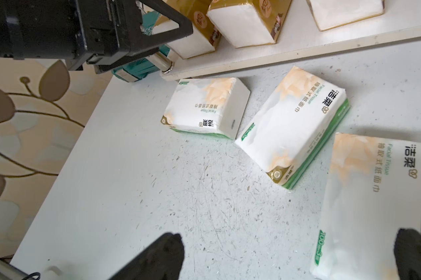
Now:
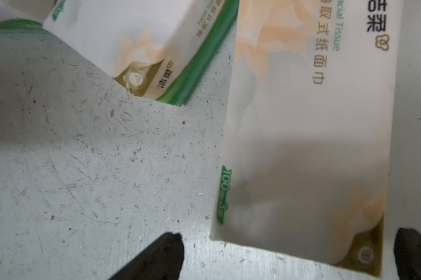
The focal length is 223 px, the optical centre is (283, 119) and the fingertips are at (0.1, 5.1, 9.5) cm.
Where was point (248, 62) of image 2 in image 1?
[338, 175]
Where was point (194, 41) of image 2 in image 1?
[305, 155]
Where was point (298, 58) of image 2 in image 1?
[365, 176]
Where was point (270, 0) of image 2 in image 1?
[351, 143]
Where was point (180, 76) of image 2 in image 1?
[294, 173]
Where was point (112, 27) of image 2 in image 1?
[269, 147]
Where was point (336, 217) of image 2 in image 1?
[385, 273]
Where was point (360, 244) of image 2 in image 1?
out of view
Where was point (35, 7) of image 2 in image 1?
[226, 128]
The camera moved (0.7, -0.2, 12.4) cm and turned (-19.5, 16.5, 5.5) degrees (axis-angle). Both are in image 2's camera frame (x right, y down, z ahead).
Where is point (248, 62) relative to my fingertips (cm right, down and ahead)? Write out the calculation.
Match in image 1: (338, 175)
Lens distortion: small, but non-square pixels can throw off triangulation
Depth by eye ≈ 12.4 cm
Right of the camera ≈ -2.0 cm
Down from the camera ≈ -3.0 cm
Offset = (right, down, depth) − fingertips = (-2.0, -3.0, 12.4) − (0.1, 5.1, 9.5) = (-2.1, -8.1, 2.9) cm
Is that point where the fingertips would close? no
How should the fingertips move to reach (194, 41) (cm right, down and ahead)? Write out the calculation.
Match in image 1: (305, 155)
Lens distortion: small
Corrected for the turn = (305, 155) rotated by (19.5, -16.5, -5.5) degrees = (239, 79)
Shift in x = 239 − 194 = 45 px
Pixels from centre = 239 − 283 = -44 px
Depth = (focal length × move right − pixels from centre × move ahead) ÷ shift = (223 × 0.7 − (-44) × 12.4) ÷ 45 = (156.1 − (-545.6)) ÷ 45 = 701.7 ÷ 45 = 15.6 cm
Right of the camera ≈ -6.2 cm
Down from the camera ≈ -5.1 cm
Offset = (right, down, depth) − fingertips = (-6.2, -5.1, 15.6) − (0.1, 5.1, 9.5) = (-6.3, -10.2, 6.1) cm
Is that point where the fingertips would close? no
